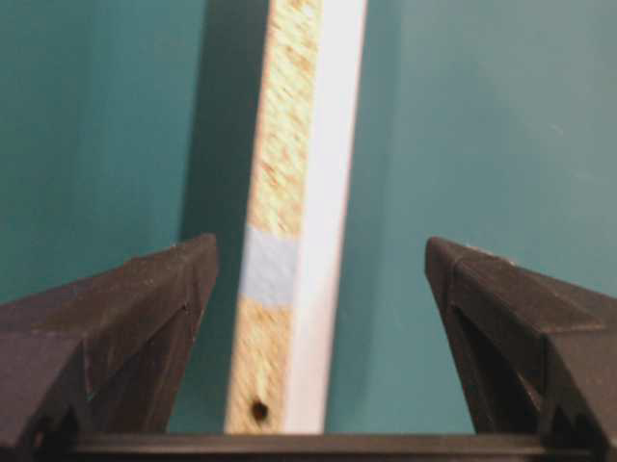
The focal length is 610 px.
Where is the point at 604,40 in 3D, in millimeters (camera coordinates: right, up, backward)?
(97, 59, -192)

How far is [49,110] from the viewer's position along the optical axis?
237 mm

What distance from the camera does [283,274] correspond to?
161mm

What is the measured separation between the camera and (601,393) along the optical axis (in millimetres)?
68

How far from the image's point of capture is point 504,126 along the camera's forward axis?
0.648ft

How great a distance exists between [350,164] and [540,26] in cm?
7.5

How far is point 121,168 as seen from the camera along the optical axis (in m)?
0.229

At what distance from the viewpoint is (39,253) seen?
0.233 m

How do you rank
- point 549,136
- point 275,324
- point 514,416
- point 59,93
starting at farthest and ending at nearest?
point 59,93 → point 549,136 → point 275,324 → point 514,416

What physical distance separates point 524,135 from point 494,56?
1.11 inches

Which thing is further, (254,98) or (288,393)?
(254,98)

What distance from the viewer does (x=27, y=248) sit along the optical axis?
23.4cm

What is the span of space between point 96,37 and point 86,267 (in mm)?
88

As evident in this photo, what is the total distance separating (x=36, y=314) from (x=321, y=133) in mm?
104

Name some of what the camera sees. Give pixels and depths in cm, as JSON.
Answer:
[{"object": "board", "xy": [288, 241], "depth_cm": 16.1}]

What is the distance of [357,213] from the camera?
207 millimetres

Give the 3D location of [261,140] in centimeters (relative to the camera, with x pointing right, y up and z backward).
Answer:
(-1.0, 2.3, -16.4)

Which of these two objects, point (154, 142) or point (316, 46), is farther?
point (154, 142)
